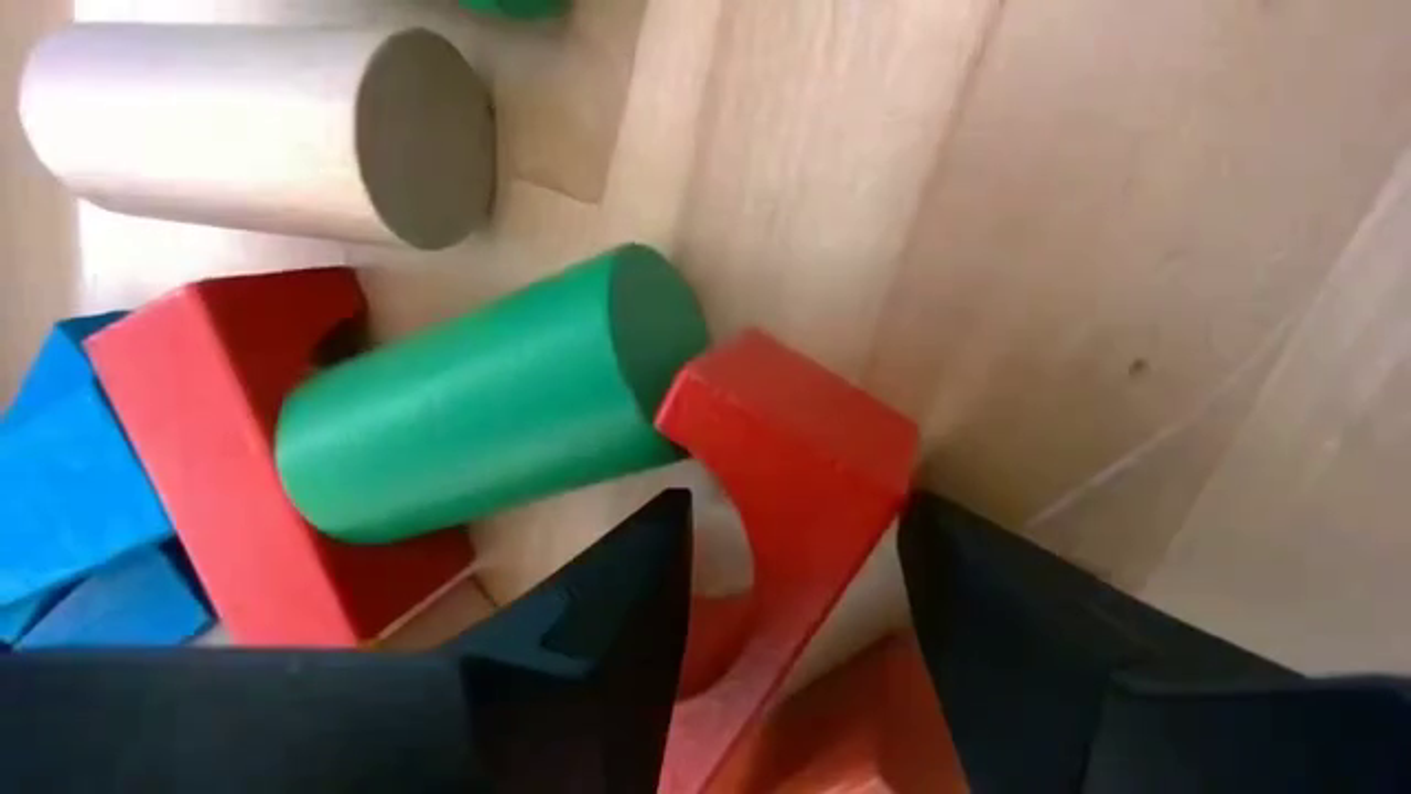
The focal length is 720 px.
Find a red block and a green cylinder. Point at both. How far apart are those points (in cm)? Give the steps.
Red block: pixel (203, 360), depth ≈ 10.5 cm
Green cylinder: pixel (488, 415), depth ≈ 9.2 cm
Difference across the image ≈ 4.7 cm
Depth difference = 10.5 − 9.2 = 1.3 cm
Total distance = √(difference across the image² + depth difference²) = √(4.7² + 1.3²) = 4.9 cm
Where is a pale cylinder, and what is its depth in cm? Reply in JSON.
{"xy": [287, 131], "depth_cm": 8.8}
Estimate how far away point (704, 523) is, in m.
0.118
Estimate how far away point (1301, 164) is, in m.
0.082
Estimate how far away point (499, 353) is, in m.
0.092
